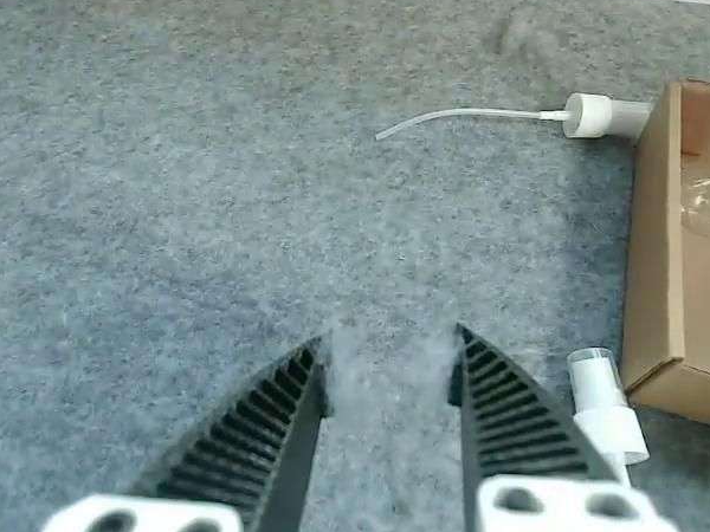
Of the two, the spot at pixel (73, 374) and the spot at pixel (406, 92), the one nearest the camera is the spot at pixel (73, 374).
The range from the camera to the spot at pixel (502, 123) is 298 millimeters.
From the look of it, the spot at pixel (321, 226) is 260 millimeters from the camera.
The actual distance between the spot at pixel (502, 123) and the spot at pixel (219, 456) is close to 257 millimeters.
Relative to the camera, the spot at pixel (550, 185) sits at a depth of 275 millimeters.
The z-distance from the camera to the spot at pixel (219, 456) is 92 millimeters.
The straight-line distance between the spot at pixel (321, 226) and the spot at pixel (481, 137) is 105 millimeters.
